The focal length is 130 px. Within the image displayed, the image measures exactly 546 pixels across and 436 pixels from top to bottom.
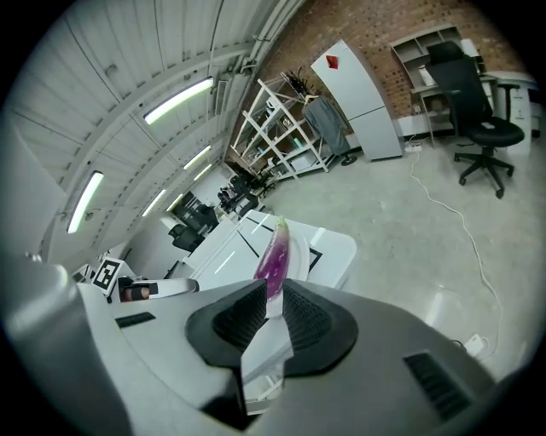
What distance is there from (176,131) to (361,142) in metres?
3.668

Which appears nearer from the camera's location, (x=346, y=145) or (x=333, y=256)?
(x=333, y=256)

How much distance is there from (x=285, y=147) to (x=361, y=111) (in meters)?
2.147

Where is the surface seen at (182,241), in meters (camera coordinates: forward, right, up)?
(1.726, -1.438, -0.369)

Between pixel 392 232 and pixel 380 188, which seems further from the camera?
pixel 380 188

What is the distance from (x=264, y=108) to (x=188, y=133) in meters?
1.911

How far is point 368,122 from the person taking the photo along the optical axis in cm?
109.3

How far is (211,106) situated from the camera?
2318mm

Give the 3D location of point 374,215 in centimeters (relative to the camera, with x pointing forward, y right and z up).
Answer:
(98.1, 87.7, 2.3)

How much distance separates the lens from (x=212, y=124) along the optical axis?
10.365 ft

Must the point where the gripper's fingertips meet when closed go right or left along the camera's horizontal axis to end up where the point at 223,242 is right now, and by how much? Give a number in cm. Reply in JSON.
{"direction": "left", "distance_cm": 25.5}

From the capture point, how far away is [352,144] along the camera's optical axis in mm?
1830

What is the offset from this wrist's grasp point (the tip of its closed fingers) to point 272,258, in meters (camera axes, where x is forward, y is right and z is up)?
(0.085, 0.002, -0.010)

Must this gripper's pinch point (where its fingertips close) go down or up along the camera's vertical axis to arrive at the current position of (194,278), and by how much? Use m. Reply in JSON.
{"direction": "down", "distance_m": 0.239}

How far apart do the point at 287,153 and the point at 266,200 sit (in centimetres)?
130.6

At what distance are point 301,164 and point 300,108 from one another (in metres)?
1.115

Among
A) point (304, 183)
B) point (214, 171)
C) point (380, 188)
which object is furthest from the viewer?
point (214, 171)

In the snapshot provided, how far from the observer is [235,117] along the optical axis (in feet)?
10.806

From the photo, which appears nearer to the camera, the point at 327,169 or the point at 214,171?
the point at 327,169

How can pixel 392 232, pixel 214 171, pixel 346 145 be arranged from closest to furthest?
pixel 392 232
pixel 346 145
pixel 214 171

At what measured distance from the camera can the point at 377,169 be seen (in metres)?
1.307

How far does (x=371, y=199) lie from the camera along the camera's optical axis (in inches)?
43.94

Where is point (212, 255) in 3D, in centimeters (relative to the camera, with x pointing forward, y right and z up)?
(57.8, -30.7, -18.3)

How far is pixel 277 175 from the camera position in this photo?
3.655 m

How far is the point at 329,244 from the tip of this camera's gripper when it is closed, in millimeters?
128

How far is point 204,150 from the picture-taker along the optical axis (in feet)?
11.772

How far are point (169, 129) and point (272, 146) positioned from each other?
7.626ft
